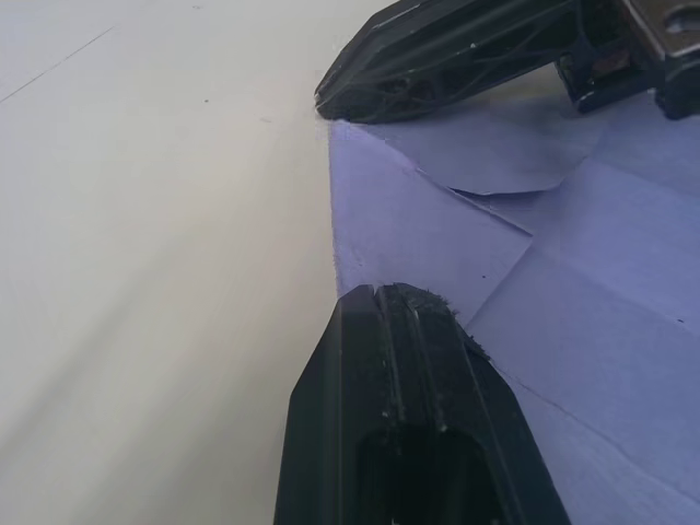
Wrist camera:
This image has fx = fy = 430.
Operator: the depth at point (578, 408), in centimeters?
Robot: Its depth is about 8.4 centimeters.
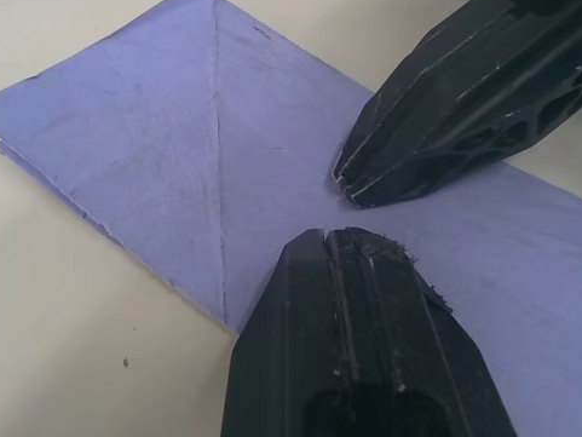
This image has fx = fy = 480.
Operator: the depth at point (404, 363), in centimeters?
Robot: Its depth is about 5.7 centimeters.
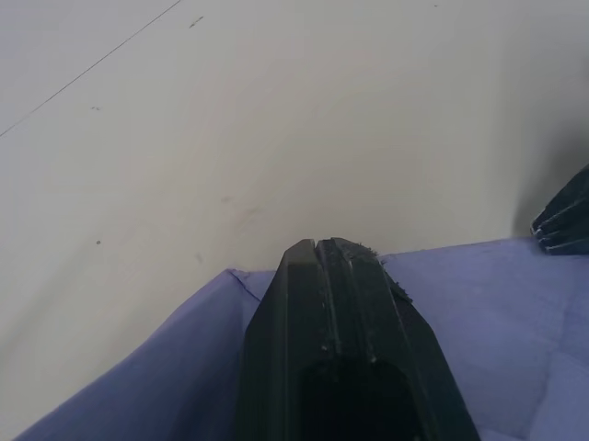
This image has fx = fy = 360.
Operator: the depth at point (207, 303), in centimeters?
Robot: Its depth is about 9.6 centimeters.
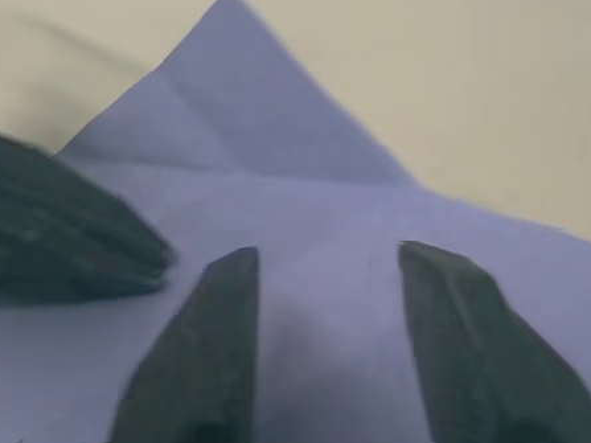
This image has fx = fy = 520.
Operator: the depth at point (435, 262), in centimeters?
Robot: Its depth is about 8.0 centimeters.
